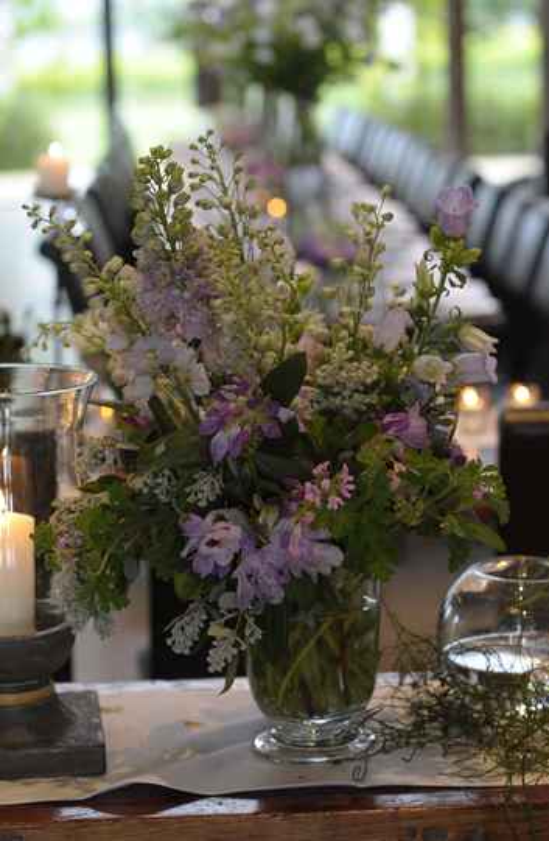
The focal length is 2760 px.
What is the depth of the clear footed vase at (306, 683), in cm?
260.2
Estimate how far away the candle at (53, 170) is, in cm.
548.6
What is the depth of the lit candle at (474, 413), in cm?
488.2
